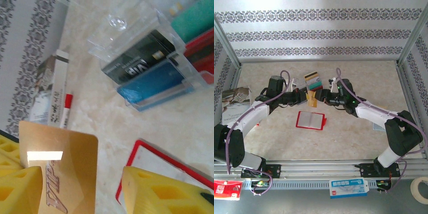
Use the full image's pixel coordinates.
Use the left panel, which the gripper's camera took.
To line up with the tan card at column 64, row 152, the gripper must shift left.
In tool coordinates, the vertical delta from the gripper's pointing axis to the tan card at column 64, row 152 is 1 cm up.
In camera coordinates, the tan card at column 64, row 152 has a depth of 10 cm.
